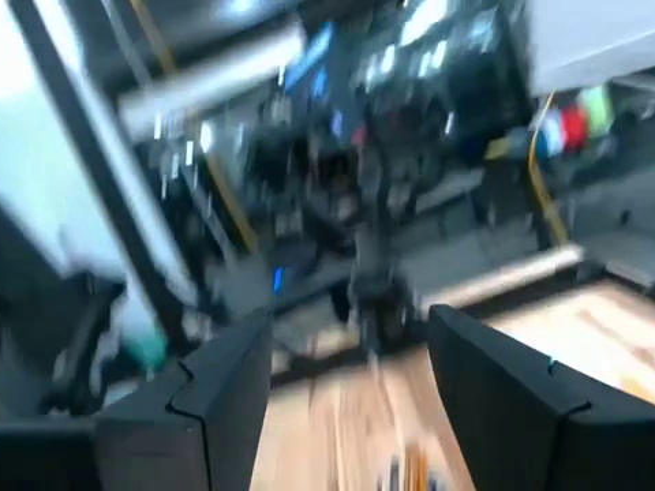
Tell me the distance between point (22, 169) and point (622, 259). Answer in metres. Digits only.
4.20
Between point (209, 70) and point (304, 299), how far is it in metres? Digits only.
3.05
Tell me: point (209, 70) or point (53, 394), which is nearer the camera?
point (53, 394)
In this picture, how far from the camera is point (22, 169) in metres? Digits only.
3.30
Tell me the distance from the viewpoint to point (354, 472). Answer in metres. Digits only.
0.55
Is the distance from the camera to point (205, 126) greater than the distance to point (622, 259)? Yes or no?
yes
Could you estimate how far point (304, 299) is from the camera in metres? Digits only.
1.16
